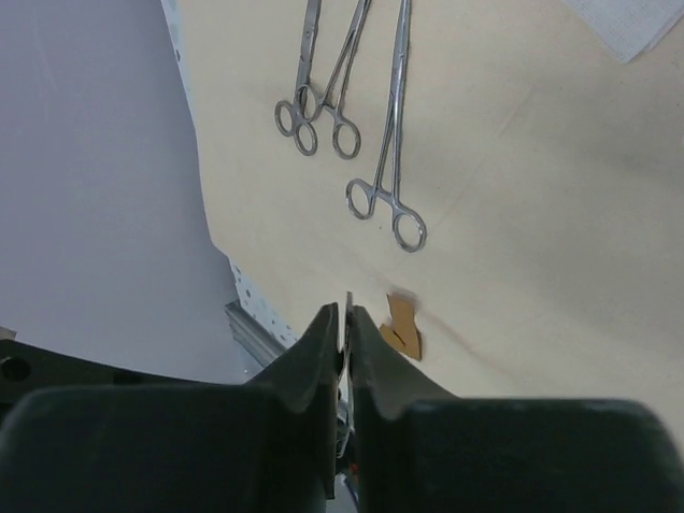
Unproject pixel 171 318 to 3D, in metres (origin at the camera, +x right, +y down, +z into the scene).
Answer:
(-0.266, 0.098, 0.662)

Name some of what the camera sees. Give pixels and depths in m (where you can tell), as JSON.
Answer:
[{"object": "thin steel strip", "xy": [348, 302]}, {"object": "small brown paper tag", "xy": [402, 326], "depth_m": 0.324}]

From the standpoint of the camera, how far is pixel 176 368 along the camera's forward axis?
70.7 cm

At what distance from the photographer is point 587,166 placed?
17.7cm

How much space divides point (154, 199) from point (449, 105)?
46.5 centimetres

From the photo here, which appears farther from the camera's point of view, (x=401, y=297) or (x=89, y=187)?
(x=89, y=187)

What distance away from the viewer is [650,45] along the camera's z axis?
144mm

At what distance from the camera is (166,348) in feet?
2.23

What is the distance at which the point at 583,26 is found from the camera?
15.8cm

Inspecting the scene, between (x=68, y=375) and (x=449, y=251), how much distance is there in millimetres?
204

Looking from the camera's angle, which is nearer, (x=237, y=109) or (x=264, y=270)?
(x=237, y=109)

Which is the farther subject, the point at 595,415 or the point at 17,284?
the point at 17,284

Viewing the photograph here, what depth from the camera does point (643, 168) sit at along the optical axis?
0.16m

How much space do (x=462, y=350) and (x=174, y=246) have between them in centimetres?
46.8

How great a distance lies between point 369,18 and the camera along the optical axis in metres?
0.24

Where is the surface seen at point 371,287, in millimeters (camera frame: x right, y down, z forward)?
(24, 25, 345)

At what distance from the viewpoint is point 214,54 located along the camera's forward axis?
0.39 meters

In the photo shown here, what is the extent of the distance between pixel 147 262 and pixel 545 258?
1.774 feet
